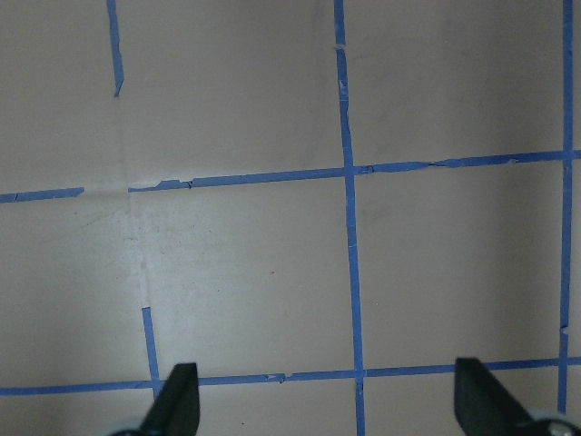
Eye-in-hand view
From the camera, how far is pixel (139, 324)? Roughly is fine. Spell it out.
fifty centimetres
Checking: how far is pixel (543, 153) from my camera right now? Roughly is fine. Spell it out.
forty-six centimetres
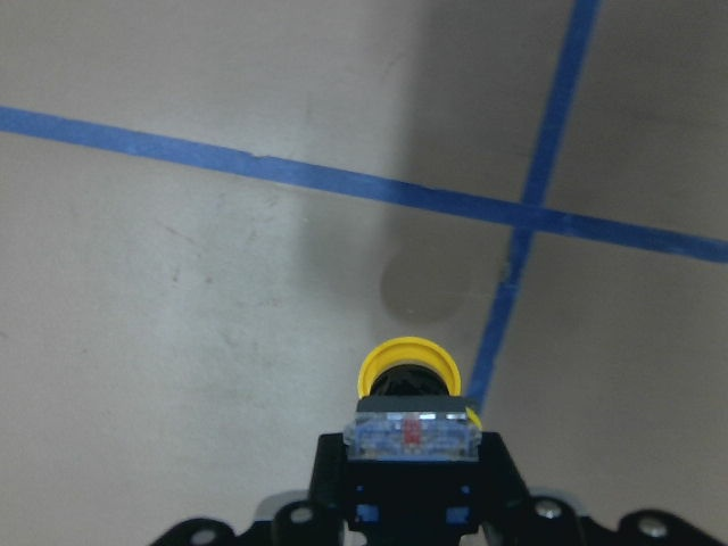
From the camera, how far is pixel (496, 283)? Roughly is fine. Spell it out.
twenty-four centimetres
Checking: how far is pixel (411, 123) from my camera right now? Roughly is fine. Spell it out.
twenty-two centimetres
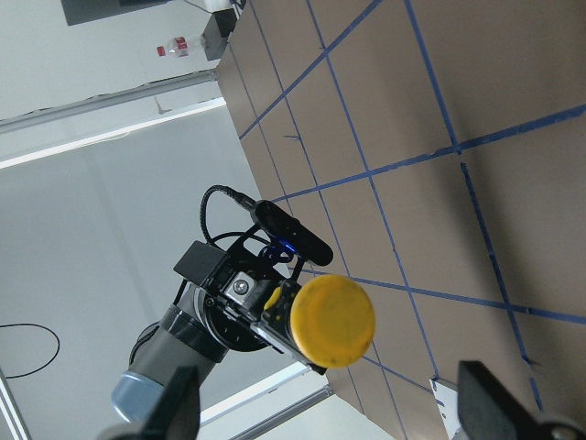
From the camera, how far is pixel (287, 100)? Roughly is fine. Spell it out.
one hundred two centimetres
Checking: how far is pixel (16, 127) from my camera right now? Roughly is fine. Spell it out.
one hundred forty centimetres
